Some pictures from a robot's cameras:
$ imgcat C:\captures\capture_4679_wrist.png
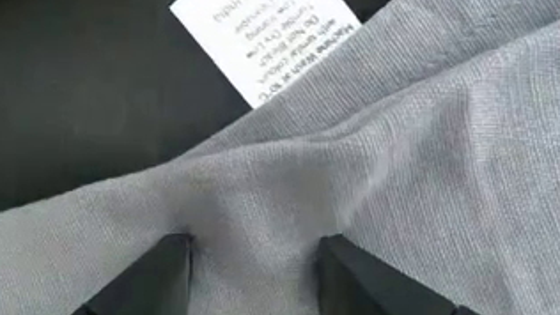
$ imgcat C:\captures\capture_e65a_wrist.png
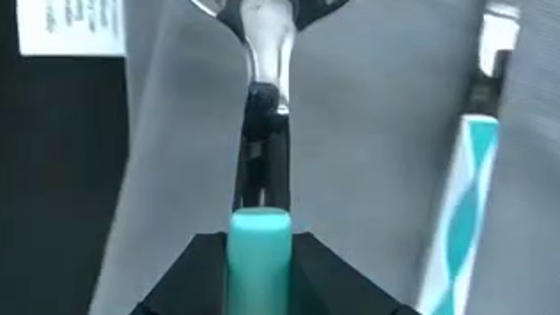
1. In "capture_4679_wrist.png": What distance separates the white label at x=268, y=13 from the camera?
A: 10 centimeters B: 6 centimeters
A
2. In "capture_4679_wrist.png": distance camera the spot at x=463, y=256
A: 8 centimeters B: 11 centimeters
B
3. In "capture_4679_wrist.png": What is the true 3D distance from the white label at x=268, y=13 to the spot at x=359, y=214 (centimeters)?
4 centimeters.
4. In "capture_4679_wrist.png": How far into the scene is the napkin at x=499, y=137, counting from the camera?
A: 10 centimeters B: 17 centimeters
A
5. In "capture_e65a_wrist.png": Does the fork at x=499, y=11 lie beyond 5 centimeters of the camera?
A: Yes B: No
A
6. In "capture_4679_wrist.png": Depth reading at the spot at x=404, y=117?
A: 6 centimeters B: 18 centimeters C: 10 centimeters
C
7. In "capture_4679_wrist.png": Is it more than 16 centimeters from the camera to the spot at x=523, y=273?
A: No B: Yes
A
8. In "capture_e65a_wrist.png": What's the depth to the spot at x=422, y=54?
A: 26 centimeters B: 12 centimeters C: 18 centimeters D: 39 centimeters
B
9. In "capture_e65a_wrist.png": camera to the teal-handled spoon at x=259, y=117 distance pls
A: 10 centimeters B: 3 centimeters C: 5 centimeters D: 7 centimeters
A
